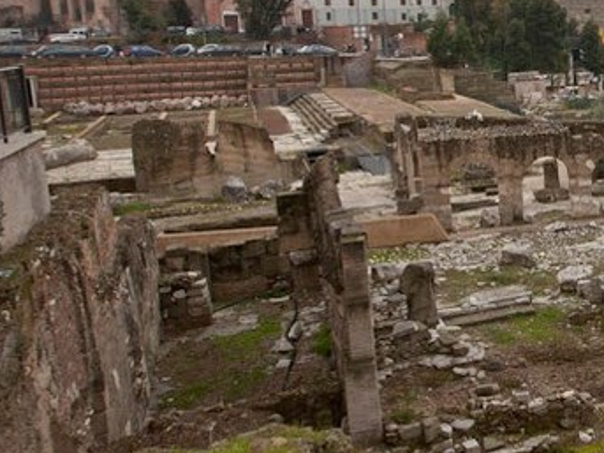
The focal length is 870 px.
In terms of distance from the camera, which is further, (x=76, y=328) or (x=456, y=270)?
(x=456, y=270)

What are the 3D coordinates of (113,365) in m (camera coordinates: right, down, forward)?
(-1.97, 1.46, 9.36)

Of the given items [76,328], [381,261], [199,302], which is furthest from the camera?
[381,261]

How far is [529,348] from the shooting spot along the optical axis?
11412mm

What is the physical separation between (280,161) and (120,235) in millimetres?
12537

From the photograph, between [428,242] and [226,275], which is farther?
[428,242]

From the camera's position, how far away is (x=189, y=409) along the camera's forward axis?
1056 centimetres

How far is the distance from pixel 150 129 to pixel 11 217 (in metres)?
13.1

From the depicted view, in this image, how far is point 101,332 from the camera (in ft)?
29.7

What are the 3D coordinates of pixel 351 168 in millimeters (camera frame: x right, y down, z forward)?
(1542, -1813, 26887)

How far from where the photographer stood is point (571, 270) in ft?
47.0

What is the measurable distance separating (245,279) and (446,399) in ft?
19.1

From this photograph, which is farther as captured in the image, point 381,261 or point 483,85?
point 483,85

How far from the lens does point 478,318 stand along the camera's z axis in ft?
41.6

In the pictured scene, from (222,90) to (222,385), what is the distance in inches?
1401

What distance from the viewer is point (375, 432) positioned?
9203mm

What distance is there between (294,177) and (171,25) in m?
40.1

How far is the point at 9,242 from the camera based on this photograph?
27.0ft

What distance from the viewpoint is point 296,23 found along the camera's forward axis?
224 feet

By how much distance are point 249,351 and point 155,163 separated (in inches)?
401

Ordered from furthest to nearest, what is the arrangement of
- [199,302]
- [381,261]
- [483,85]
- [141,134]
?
[483,85], [141,134], [381,261], [199,302]

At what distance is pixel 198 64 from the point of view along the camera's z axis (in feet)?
151

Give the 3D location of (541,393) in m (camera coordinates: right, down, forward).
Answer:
(2.78, 1.95, 9.94)
